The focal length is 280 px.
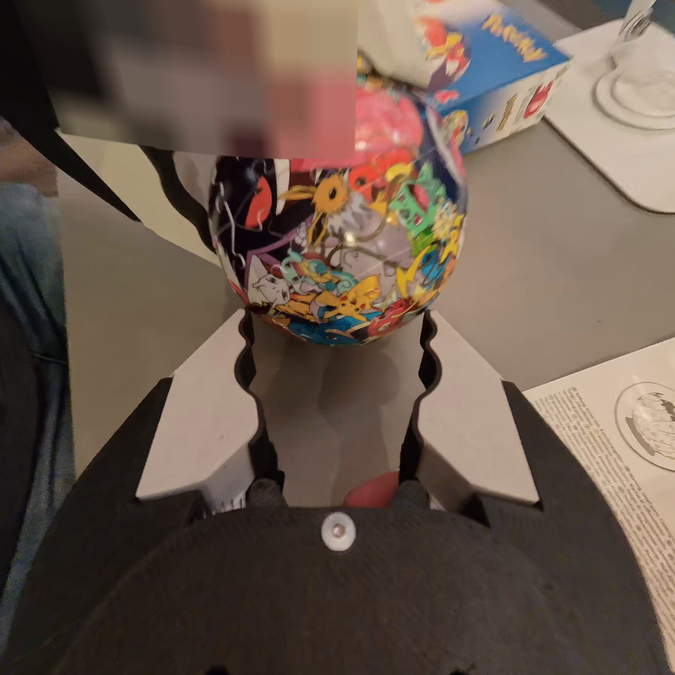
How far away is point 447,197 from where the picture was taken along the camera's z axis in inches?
4.14

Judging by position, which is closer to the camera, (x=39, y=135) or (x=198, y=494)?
(x=198, y=494)

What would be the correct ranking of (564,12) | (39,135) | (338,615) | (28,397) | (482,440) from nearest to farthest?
(338,615) → (482,440) → (39,135) → (28,397) → (564,12)

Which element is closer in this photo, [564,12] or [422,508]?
[422,508]

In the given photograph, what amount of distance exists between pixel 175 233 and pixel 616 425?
0.901 feet

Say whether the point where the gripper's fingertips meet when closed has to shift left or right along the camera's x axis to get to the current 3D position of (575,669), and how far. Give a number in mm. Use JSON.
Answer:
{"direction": "right", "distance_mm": 30}

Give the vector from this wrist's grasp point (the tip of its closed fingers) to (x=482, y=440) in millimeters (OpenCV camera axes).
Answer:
(36, 41, -82)

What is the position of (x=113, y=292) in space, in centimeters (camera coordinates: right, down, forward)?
(-18.9, -3.8, 23.8)

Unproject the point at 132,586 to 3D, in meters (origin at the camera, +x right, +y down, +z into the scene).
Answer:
(-0.031, 0.038, 0.043)

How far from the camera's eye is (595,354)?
18.8cm

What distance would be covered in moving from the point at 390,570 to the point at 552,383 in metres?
0.191

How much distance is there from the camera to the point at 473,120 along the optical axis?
23.1cm

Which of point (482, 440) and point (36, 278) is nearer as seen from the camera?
point (482, 440)

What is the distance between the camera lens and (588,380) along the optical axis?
182mm

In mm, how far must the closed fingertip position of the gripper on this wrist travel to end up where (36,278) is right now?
331

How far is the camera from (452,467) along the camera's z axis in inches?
2.52

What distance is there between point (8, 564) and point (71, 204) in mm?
303

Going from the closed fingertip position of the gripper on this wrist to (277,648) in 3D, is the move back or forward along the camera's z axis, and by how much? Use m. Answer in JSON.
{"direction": "back", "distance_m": 0.115}

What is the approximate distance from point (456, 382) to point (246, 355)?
0.071 metres

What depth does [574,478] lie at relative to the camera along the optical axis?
0.062 metres

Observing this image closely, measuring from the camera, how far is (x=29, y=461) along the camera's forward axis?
22.3 cm

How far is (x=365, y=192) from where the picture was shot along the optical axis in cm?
9.4

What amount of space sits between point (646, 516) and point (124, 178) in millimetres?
312

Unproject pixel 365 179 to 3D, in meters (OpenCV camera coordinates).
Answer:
(0.009, -0.052, 0.093)

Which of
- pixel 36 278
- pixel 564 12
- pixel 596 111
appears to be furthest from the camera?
pixel 564 12

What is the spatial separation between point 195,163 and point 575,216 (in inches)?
13.21

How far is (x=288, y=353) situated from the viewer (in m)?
0.207
